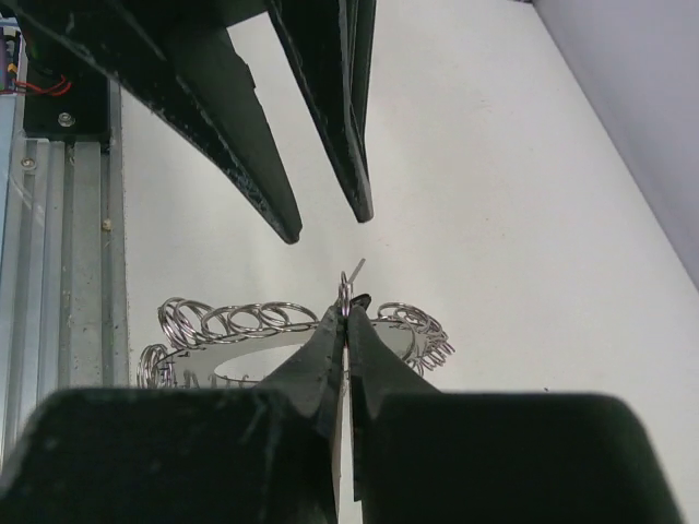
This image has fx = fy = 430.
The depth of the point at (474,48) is 64 cm.
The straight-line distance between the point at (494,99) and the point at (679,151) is 28 cm.
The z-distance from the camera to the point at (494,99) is 60 cm.
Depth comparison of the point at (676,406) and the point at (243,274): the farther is the point at (676,406).
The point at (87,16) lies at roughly 8 cm from the camera.
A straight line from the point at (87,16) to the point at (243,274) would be 31 cm long.
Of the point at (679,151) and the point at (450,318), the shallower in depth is the point at (450,318).
